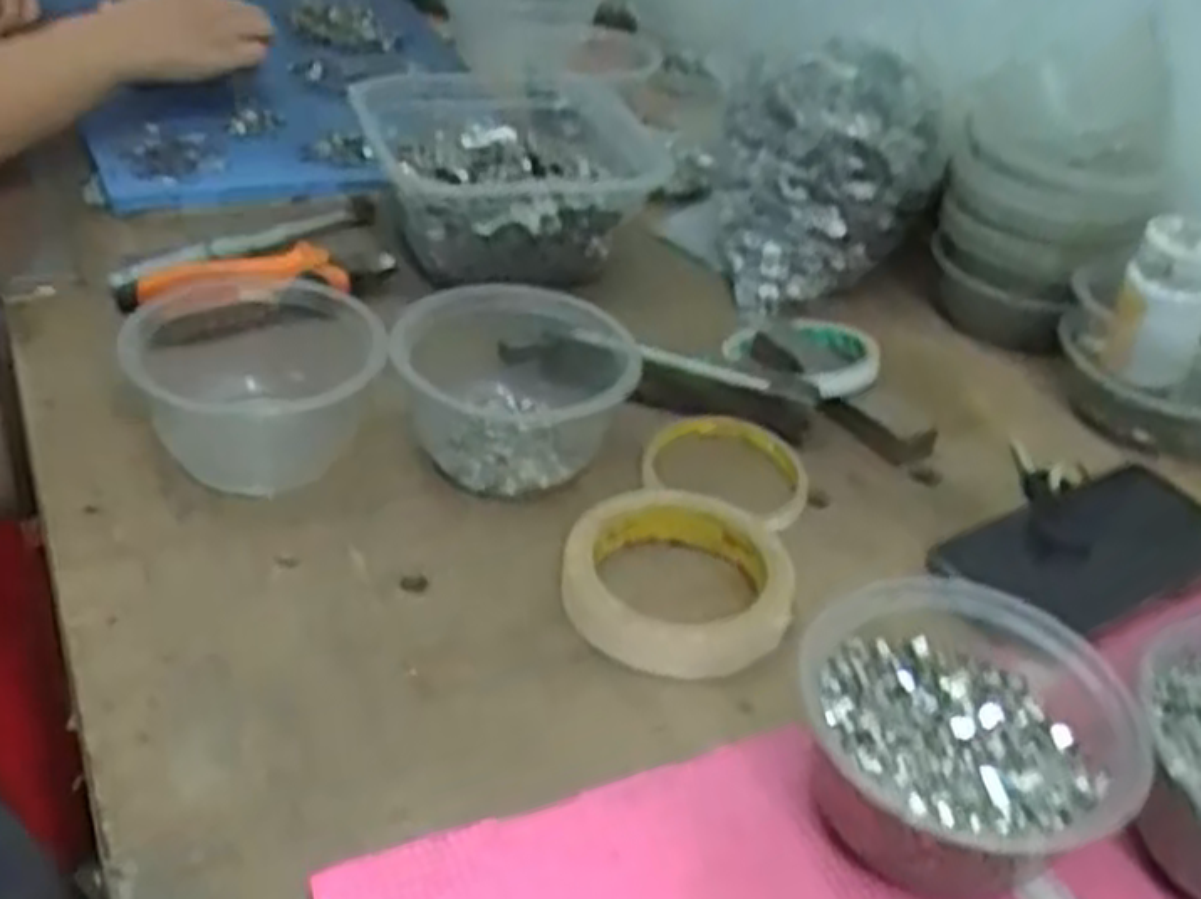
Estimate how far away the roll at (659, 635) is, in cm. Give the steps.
Edge pixels: (560, 583), (795, 583)
Physical size ≈ 10.3 cm
Size in the image = 795 − 560 = 235 px
Focal length ≈ 1230 px
Depth = focal length × physical size ÷ size in the image = 1230 × 10.3 ÷ 235 = 53.9 cm
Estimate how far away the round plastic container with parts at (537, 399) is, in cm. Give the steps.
Edge pixels: (391, 362), (642, 362)
Physical size ≈ 12.4 cm
Size in the image = 642 − 391 = 251 px
Depth = focal length × physical size ÷ size in the image = 1230 × 12.4 ÷ 251 = 60.8 cm
